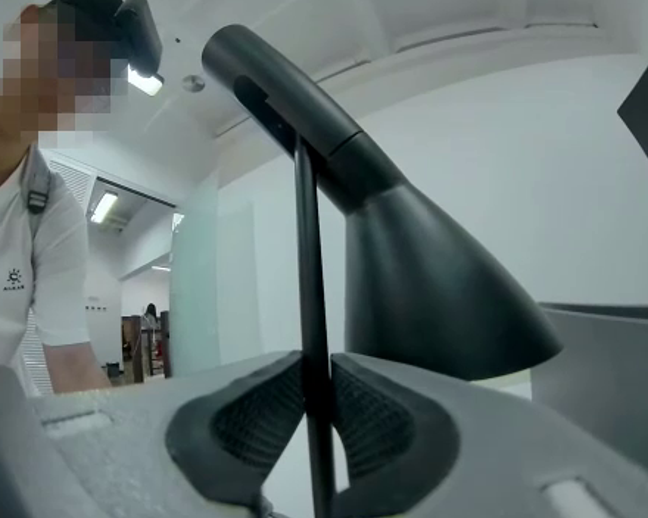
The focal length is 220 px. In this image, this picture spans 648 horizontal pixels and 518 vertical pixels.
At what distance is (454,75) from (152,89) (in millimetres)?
2627

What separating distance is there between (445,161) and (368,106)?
41.97 inches

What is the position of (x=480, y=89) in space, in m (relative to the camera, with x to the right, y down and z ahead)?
(1.195, -1.243, 1.211)

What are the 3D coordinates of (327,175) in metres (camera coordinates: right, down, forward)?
(0.002, -0.048, 0.123)

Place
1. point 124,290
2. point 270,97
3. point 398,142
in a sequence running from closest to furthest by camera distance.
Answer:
point 270,97 → point 398,142 → point 124,290

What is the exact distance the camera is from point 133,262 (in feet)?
12.279

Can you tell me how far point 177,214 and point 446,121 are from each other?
259.1 cm

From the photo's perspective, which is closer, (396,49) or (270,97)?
(270,97)

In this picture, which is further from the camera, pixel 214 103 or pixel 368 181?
pixel 214 103

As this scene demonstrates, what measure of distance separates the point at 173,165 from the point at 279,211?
1.549 metres

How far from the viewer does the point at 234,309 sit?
191.6 cm

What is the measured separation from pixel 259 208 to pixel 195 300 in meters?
0.989

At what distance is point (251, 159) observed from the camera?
2430 mm

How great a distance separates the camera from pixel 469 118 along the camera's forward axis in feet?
4.069

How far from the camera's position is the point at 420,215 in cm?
11.3

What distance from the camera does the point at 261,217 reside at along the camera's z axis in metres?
1.939

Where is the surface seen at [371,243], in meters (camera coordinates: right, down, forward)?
(0.026, -0.008, 0.118)

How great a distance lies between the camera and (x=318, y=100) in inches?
4.55

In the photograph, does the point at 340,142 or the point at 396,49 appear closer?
the point at 340,142

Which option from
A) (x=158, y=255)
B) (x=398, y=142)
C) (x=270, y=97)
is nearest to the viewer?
(x=270, y=97)

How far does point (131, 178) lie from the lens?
1.663 m

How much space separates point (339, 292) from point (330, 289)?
0.068 metres

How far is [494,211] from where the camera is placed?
1.136 metres
